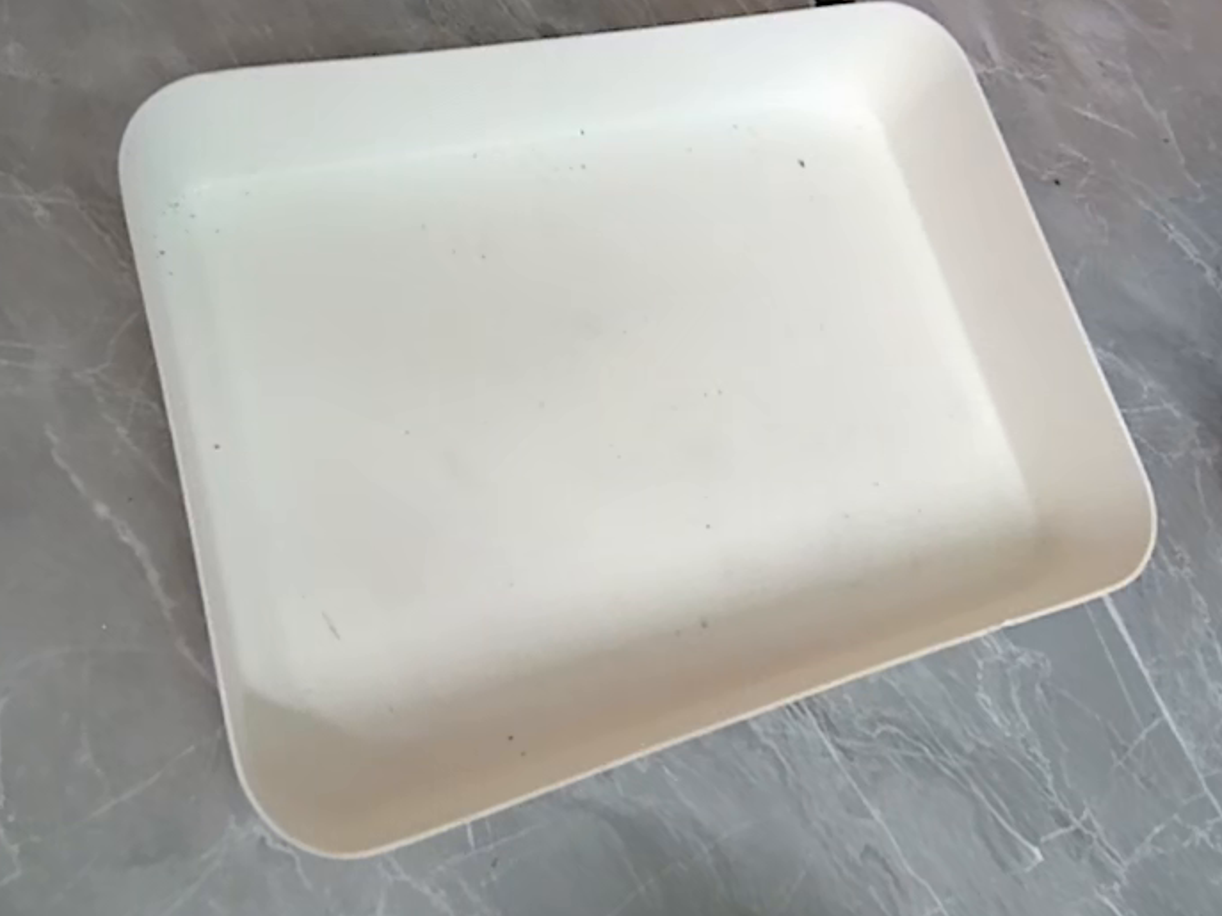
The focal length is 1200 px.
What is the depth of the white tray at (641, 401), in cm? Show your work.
Real size ~ 27.2 cm
Edges: (186, 499), (1025, 199)
Apparent size = sqrt((1025 - 186)**2 + (499 - 199)**2) = 891 px
Depth = focal length * real size / apparent size = 1200 * 27.2 / 891 = 36.6 cm
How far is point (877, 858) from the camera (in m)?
0.34
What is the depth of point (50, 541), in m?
0.30
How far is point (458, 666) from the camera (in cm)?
32.1
